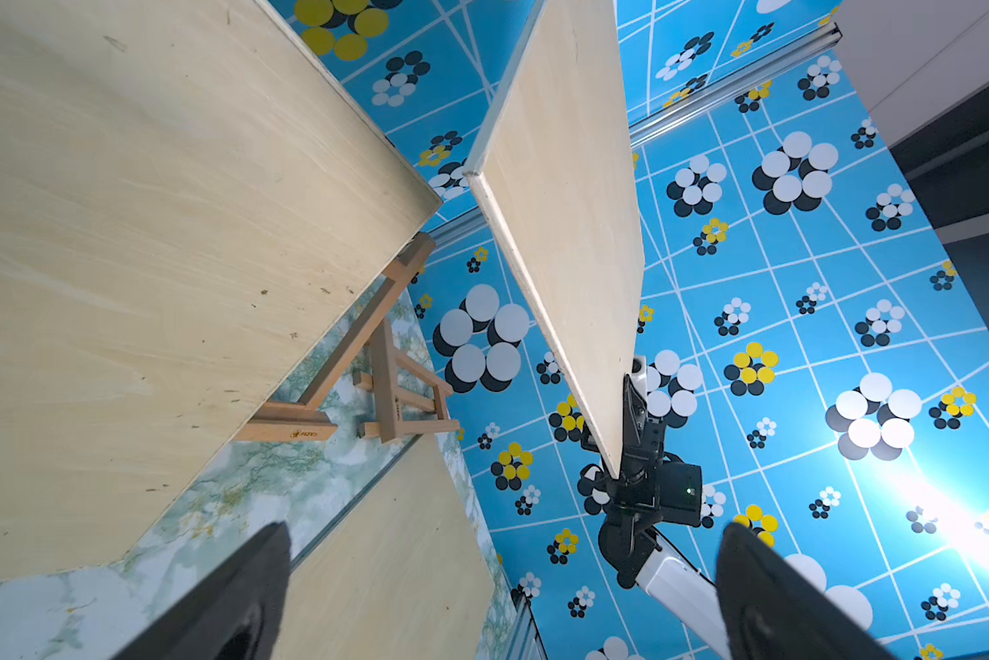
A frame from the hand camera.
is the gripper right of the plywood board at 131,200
Yes.
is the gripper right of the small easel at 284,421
Yes.
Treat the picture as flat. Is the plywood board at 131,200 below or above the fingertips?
The plywood board at 131,200 appears above the fingertips in the picture.
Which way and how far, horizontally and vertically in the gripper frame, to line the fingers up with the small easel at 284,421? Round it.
Shift 21 cm left and 21 cm down.
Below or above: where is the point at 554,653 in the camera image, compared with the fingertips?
The point at 554,653 appears below the fingertips in the camera image.
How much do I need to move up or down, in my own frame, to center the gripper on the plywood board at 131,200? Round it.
Shift 4 cm up to line up.
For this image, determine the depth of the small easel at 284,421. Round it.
Maybe 44 cm.
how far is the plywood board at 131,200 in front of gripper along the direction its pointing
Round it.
Looks like 10 cm.
